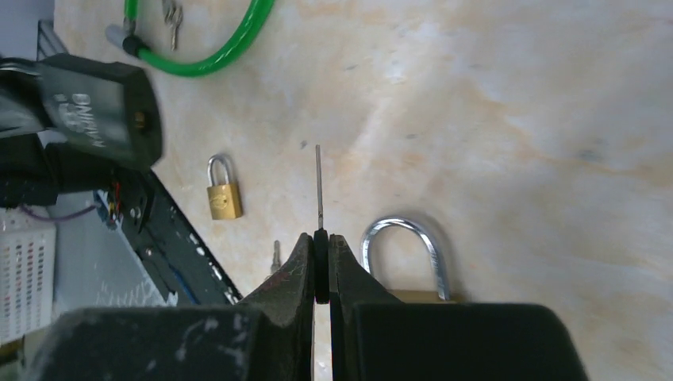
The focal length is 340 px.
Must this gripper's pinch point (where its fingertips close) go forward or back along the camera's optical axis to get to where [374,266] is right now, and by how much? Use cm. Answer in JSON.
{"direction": "forward", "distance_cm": 7.6}

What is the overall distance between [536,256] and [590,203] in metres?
0.035

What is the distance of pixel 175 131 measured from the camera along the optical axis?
1.165ft

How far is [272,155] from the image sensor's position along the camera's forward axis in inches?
10.75

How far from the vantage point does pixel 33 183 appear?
35.4cm

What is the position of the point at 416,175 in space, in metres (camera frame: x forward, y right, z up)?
(0.203, 0.047, 0.010)

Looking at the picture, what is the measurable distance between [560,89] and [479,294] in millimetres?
112

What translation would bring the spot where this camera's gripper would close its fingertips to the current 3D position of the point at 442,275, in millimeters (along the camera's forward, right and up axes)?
(48, 65, -27)

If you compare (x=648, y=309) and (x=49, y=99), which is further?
(x=49, y=99)

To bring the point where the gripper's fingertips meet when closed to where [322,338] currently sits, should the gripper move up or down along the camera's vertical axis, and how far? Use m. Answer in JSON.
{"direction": "down", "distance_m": 0.026}

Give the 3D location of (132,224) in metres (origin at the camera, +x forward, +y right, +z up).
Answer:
(0.428, -0.257, -0.039)

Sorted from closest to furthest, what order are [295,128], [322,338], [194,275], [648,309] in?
[322,338]
[648,309]
[295,128]
[194,275]

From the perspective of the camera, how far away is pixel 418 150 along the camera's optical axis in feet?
0.656

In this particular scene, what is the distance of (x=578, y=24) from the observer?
0.148m

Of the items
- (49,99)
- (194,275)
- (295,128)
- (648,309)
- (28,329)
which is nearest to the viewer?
(648,309)

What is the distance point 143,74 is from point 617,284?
24.8cm

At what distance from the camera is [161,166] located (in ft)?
1.255

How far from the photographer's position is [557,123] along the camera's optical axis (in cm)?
15.7

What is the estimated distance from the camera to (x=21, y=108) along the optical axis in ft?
0.611

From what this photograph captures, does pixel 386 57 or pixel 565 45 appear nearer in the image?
pixel 565 45

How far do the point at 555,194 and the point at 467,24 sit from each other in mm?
95

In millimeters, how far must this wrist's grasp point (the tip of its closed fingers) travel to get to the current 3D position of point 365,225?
84

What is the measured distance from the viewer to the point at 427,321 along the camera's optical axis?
33 millimetres

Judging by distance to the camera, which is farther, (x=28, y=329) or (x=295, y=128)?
(x=28, y=329)

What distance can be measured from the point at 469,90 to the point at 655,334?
0.138 metres

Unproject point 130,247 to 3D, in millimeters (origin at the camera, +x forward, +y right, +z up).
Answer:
(451, -273, -72)

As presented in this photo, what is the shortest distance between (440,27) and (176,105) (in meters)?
0.272
